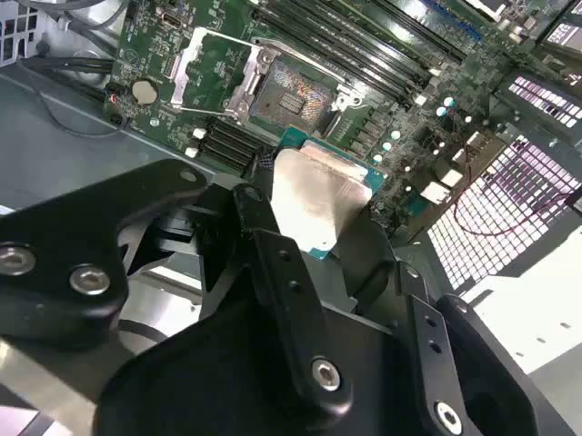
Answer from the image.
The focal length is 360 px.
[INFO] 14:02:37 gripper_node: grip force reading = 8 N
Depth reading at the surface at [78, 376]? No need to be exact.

0.05 m.

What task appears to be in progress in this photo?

Installing or removing a computer processor

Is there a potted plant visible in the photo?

No, there is no potted plant visible.

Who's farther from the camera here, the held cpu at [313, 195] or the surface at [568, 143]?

The surface at [568, 143].

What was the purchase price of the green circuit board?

The photo cannot show that

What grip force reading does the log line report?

8 N

